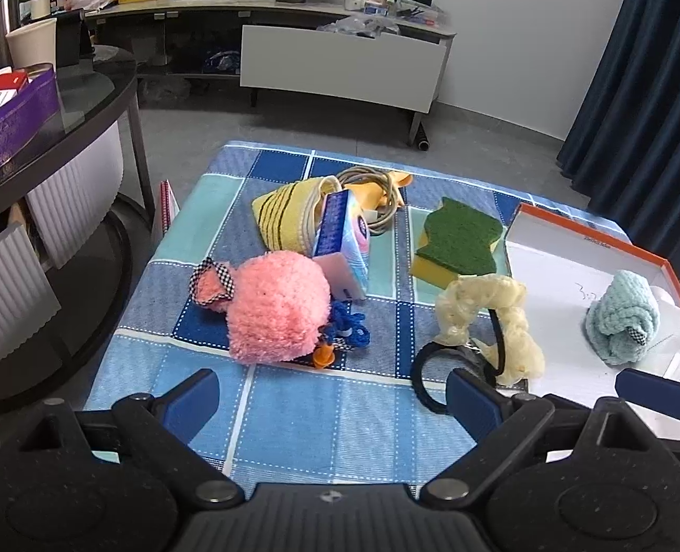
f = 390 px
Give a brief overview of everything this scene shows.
A table with a checked cloth holds a loose mix of items, including a fluffy ball-like object, a sponge, a small box, coiled cable and a shallow tray or lid. A dark gripper with two jaws reaches in from the bottom edge. Behind the table are a desk, a gray floor and a dark curtain.
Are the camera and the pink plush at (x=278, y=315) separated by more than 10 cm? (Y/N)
Y
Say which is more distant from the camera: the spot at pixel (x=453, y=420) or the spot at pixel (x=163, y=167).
spot at pixel (x=163, y=167)
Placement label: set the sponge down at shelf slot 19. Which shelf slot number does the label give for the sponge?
Slot 19
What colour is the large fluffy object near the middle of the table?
The large fluffy object is pink.
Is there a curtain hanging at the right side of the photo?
Yes, a curtain hangs at the upper right.
